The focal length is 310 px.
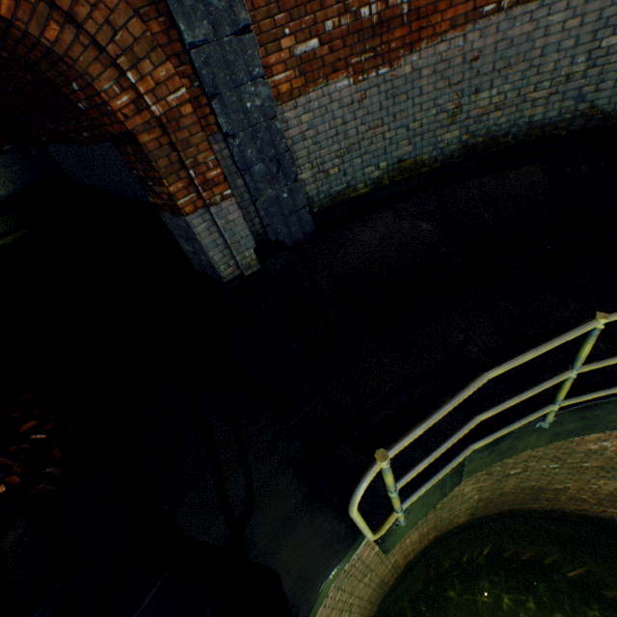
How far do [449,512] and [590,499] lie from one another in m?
2.44

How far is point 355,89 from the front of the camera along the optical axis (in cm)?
376

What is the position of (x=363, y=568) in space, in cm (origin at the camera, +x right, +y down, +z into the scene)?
(69, 321, 381)

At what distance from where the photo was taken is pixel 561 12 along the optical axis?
342cm

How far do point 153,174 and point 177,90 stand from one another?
97cm

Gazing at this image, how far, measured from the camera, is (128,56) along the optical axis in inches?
109

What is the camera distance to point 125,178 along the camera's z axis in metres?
6.77

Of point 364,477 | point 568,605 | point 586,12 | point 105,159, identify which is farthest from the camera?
point 568,605

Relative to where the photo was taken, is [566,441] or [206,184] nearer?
[206,184]

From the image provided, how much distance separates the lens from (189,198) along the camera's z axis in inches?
148

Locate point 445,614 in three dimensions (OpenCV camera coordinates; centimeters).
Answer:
(412, 917, 924)

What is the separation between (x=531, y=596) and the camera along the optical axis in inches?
356

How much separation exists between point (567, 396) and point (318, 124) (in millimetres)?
3902

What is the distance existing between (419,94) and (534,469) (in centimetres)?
549

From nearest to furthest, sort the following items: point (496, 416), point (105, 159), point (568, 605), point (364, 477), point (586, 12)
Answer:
point (364, 477) → point (496, 416) → point (586, 12) → point (105, 159) → point (568, 605)

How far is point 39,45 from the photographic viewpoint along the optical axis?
2674 mm

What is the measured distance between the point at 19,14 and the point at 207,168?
5.70 ft

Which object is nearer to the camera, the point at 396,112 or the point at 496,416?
the point at 496,416

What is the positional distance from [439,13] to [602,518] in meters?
8.51

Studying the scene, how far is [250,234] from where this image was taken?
423 centimetres

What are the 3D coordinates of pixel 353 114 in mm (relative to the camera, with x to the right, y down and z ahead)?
(571, -2474, 3930)

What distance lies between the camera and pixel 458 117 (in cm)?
414

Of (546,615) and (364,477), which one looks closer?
(364,477)
